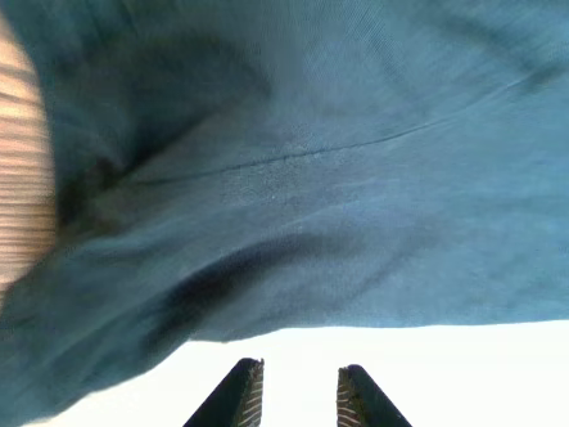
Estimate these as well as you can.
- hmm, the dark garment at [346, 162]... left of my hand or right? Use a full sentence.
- The side of the gripper that the dark garment at [346, 162] is on is the right.
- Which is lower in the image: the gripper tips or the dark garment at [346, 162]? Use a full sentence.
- The gripper tips are lower in the image.
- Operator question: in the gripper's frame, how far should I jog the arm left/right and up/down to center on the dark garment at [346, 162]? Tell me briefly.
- You'd move 0.016 m right and 0.028 m up.
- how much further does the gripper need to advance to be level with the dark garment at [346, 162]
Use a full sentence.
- To be level with the dark garment at [346, 162], the gripper must still advance 0.076 m.
